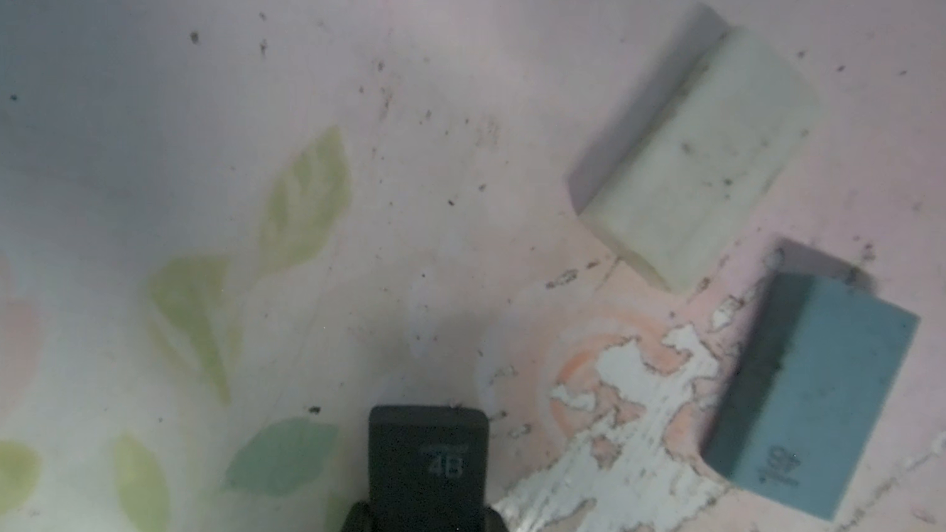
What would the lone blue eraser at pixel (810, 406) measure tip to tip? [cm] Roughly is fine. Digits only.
4
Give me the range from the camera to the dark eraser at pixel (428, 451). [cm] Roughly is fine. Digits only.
9
